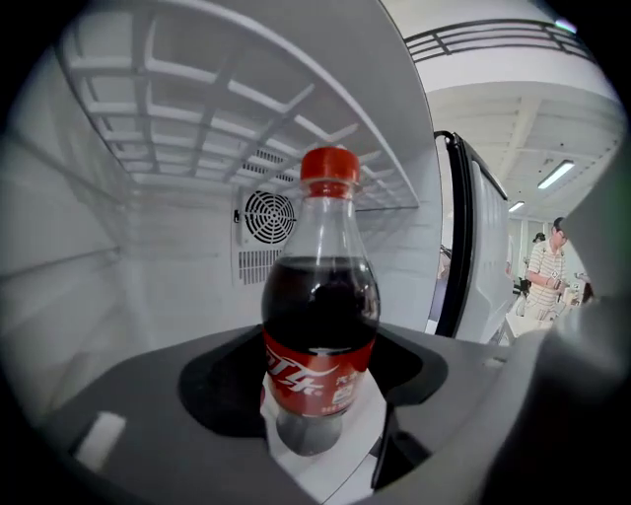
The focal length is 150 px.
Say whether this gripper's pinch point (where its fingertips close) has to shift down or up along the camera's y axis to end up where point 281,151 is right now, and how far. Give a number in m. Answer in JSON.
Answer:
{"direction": "up", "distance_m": 0.121}

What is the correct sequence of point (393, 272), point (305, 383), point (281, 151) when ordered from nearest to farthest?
point (305, 383) < point (281, 151) < point (393, 272)

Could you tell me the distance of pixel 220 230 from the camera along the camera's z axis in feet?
0.515

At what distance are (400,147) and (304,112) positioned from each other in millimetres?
172

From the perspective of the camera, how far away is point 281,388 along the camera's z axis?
2.61 inches

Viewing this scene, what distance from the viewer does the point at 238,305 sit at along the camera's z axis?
0.182m

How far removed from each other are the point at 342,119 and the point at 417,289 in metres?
0.291

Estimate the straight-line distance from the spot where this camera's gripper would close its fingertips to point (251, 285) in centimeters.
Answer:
13.0

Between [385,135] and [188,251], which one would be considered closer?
[188,251]

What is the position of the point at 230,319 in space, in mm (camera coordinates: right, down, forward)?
(-115, 91, 174)

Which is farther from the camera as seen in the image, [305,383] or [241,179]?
[241,179]

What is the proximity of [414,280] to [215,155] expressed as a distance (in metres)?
0.306

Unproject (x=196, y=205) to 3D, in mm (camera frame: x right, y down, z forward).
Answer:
(-129, -50, 133)

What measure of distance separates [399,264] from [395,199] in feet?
0.377

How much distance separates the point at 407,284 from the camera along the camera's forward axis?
0.234 metres

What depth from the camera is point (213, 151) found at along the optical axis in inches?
3.12

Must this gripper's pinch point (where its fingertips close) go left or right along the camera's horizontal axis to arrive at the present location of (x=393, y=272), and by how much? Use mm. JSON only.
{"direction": "right", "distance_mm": 135}

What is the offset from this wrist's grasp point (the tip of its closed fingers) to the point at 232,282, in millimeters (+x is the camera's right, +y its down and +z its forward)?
(-115, -13, 65)

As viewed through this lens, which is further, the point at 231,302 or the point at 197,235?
the point at 231,302

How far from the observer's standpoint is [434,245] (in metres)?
0.204

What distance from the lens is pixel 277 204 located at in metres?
0.204

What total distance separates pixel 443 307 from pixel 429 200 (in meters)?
0.183

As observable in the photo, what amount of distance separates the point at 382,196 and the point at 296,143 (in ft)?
0.548

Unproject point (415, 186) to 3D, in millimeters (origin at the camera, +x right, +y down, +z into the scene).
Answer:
(171, -110, 215)

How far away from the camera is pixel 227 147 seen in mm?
151

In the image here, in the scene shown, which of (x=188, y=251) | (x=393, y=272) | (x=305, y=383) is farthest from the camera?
(x=393, y=272)

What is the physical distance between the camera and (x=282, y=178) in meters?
0.221
